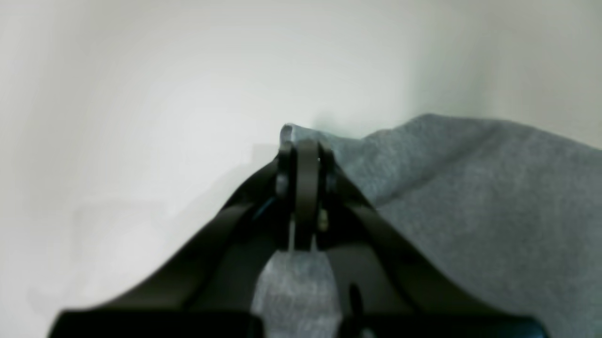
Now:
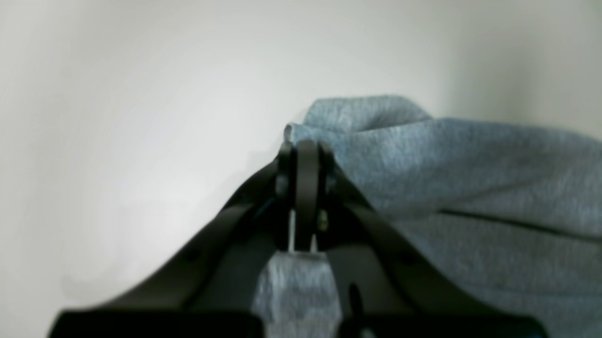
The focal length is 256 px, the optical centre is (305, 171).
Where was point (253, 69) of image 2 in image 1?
[203, 174]
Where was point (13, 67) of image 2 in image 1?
out of view
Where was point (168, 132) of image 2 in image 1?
[91, 252]
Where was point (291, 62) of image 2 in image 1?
[249, 166]
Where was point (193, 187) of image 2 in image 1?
hidden
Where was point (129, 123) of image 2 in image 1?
[40, 240]
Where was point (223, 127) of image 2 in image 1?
[162, 245]
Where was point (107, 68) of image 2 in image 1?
[19, 169]
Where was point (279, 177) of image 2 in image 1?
on the gripper
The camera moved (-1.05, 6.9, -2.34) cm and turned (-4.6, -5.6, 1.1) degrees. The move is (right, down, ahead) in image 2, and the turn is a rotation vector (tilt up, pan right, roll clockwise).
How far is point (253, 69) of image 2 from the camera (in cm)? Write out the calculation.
Match in image 1: (203, 174)
Lens distortion: small
Without the rotation = (203, 174) rotated by (4.6, 5.6, -1.1) degrees = (231, 155)
Shift in y = 155 - 69 = 86 px
Pixels from centre = 155 - 171 = -16 px
Depth = (focal length * move down - pixels from centre * move ahead) / shift = (256 * 6.9 - (-16) * (-2.34)) / 86 = (1766.4 - 37.44) / 86 = 1728.96 / 86 = 20.1 cm
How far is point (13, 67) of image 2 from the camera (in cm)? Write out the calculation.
Match in image 1: out of view, so can't triangulate
Estimated depth: about 19.5 cm
